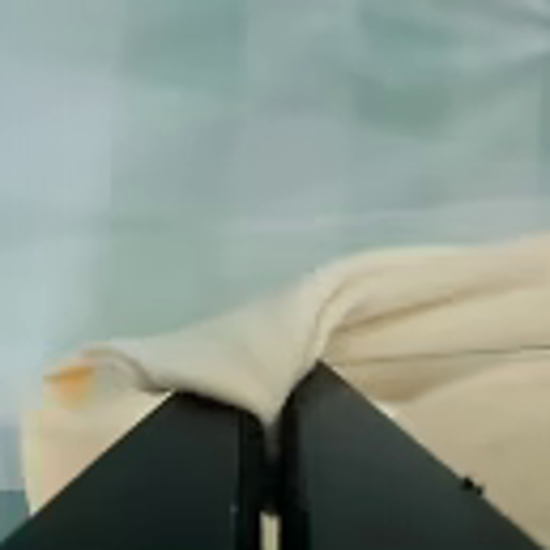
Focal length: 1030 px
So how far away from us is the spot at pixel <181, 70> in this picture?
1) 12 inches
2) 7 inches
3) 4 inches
1
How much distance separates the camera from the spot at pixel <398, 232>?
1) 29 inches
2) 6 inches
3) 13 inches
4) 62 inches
3
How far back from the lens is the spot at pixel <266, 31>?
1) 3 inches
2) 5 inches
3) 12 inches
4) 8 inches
3
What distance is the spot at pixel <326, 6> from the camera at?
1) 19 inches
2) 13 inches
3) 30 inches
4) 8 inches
2
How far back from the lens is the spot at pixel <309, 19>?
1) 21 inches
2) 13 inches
2
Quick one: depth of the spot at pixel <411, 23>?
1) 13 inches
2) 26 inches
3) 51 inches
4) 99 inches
1
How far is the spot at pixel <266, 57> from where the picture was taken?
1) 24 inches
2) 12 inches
2
